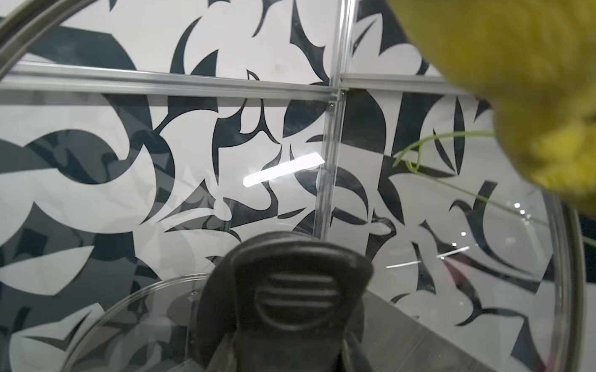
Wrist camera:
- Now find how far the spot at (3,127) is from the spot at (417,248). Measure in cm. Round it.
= 72
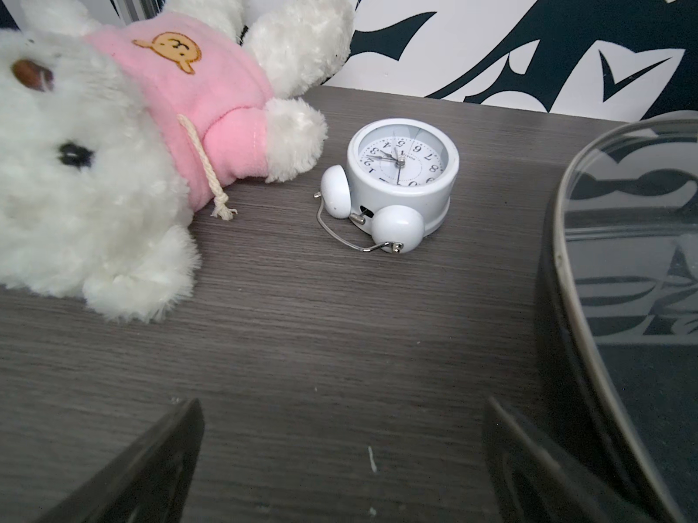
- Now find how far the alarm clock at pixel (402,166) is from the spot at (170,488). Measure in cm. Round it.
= 20
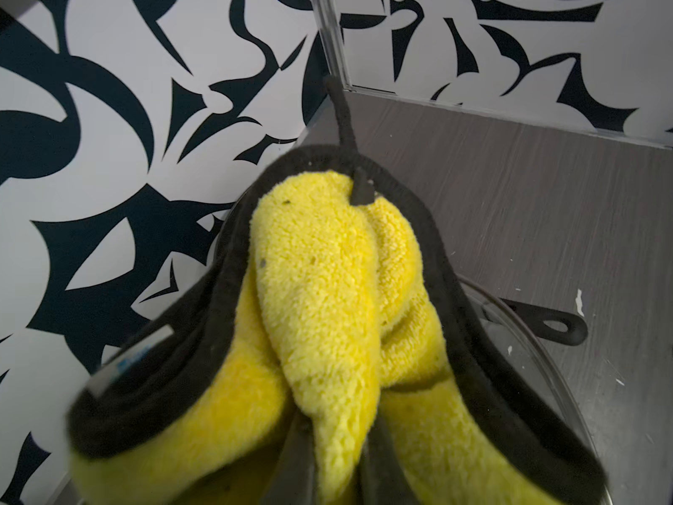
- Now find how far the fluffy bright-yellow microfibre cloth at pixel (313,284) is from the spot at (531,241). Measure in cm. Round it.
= 47
